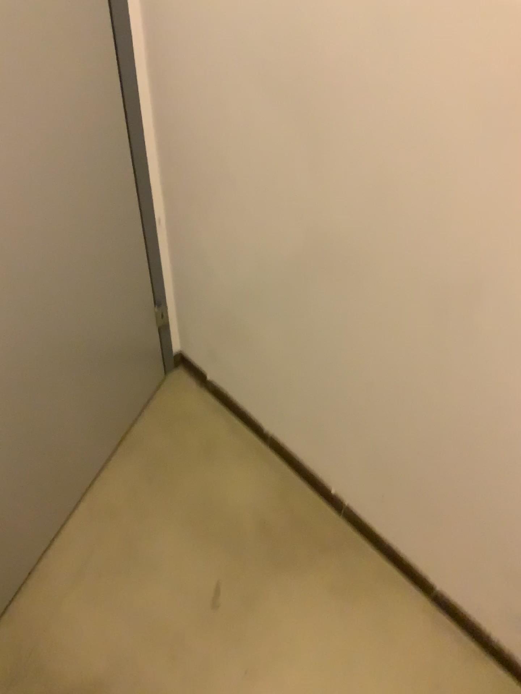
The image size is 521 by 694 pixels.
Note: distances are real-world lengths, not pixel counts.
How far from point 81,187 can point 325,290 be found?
47cm

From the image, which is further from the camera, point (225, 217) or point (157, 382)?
point (157, 382)

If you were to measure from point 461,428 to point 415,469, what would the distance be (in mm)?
187

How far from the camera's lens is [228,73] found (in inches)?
36.2

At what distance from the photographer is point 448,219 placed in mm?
740

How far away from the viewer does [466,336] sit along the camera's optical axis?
81 cm

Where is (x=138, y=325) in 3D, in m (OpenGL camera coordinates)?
(-0.30, 0.04, -1.43)

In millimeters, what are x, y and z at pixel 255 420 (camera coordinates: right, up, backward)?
(-11, -206, -1486)

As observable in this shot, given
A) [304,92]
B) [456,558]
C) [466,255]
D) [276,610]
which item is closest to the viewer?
[466,255]

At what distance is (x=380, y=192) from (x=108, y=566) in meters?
0.99

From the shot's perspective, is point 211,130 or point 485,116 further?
point 211,130

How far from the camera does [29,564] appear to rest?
4.17 feet

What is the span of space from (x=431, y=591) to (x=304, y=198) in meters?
0.87

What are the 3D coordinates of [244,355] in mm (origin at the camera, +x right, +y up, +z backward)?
(-36, -36, -1366)

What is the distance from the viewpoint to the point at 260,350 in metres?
1.29

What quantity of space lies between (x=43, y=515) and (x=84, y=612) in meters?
0.22

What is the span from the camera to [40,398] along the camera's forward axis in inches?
43.5

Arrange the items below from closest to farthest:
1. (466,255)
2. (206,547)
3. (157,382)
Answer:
(466,255), (206,547), (157,382)

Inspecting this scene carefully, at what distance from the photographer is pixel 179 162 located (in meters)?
1.15

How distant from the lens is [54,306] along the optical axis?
1055mm

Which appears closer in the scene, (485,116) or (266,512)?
(485,116)

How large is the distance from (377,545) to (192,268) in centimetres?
75

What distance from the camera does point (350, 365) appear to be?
42.0 inches
